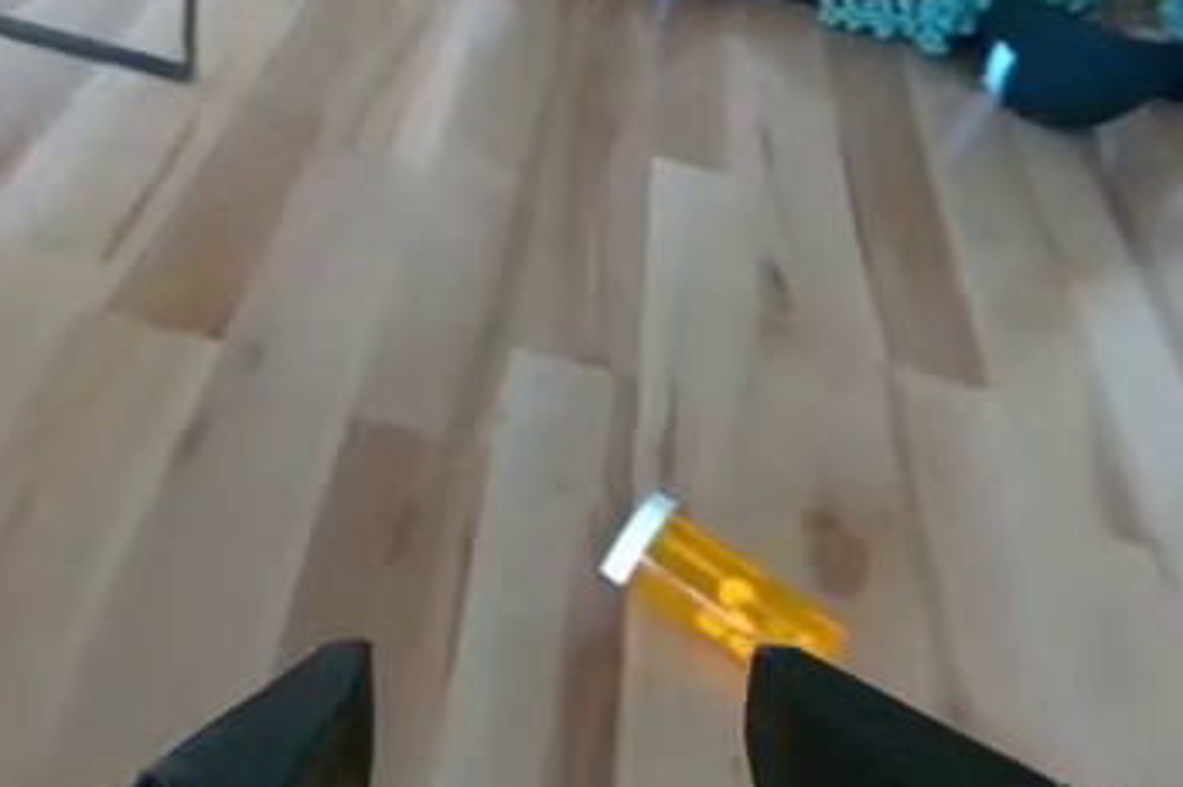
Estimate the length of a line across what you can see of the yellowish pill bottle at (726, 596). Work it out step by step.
Actual size: about 2.3 cm
Edges: (700, 633), (750, 564)
Size in pixels = sqrt((750 - 700)^2 + (633 - 564)^2) = 85 px
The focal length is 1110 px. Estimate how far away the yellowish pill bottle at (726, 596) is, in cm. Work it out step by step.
Distance = focal length * actual size / size in pixels = 1110 * 2.3 / 85 = 30.0 cm
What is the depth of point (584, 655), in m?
0.29
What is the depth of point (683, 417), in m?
0.36
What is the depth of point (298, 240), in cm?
38.6
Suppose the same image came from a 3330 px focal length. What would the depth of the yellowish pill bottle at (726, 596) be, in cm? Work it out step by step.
Distance = focal length * actual size / size in pixels = 3330 * 2.3 / 85 = 90.1 cm
